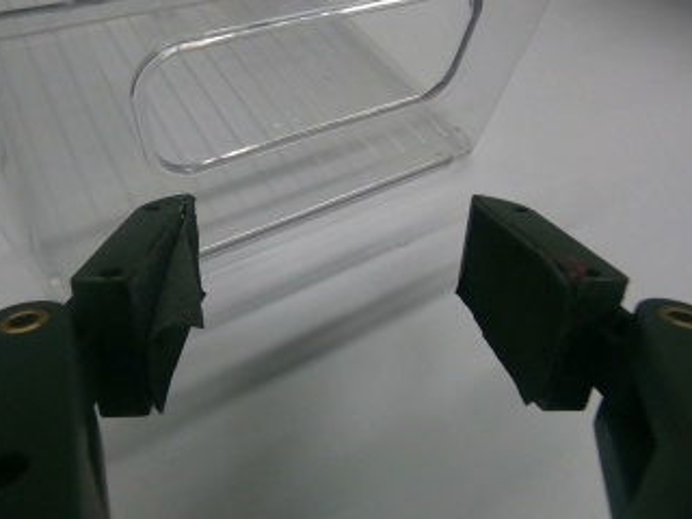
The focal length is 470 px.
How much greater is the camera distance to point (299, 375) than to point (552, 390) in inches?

1.6 in.

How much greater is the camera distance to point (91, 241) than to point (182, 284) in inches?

1.8 in.

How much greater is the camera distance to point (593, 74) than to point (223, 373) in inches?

4.2 in.

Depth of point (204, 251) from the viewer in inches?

5.5 in.

